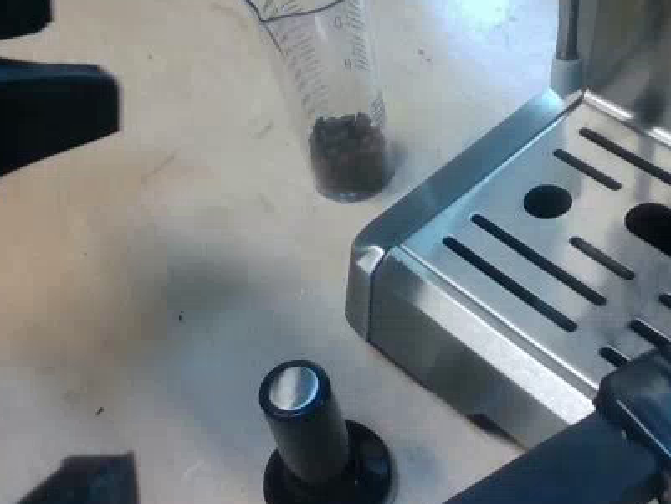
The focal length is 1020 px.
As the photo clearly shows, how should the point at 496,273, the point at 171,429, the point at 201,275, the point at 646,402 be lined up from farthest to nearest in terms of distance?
the point at 201,275 > the point at 171,429 > the point at 496,273 > the point at 646,402

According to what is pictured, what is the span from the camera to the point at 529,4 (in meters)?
0.58

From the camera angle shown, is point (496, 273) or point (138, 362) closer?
point (496, 273)

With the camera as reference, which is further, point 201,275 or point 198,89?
point 198,89

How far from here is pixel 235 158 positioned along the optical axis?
1.757 ft

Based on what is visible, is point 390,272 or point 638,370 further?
point 390,272

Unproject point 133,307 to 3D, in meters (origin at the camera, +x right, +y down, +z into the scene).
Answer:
(-0.093, 0.026, 0.480)

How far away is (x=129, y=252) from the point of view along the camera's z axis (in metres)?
0.50

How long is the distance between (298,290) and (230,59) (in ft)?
0.60

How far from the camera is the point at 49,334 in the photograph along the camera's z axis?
47.9cm

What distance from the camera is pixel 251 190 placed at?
51.8 cm

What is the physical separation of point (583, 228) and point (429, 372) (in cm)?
8.2

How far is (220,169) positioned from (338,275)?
0.10 meters

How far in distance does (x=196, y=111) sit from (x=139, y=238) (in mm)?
93

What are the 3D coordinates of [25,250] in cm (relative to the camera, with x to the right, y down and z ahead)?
(-15.3, -0.1, 51.9)

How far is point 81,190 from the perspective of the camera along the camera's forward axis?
54.1 centimetres

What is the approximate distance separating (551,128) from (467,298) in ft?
0.32

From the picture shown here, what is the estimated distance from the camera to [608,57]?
40.5 centimetres

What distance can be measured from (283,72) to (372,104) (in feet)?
0.15

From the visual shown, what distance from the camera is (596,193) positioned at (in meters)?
0.40

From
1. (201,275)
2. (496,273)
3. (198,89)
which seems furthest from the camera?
(198,89)

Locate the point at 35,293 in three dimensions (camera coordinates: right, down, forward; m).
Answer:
(-0.142, 0.020, 0.498)

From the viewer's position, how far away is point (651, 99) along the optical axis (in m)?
0.41
